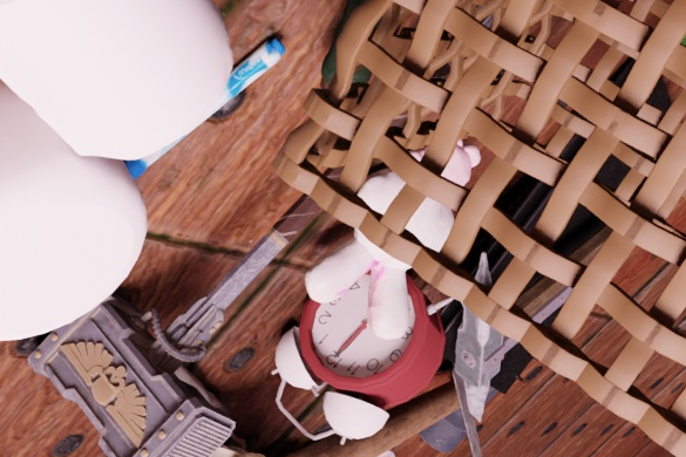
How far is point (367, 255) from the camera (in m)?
0.607
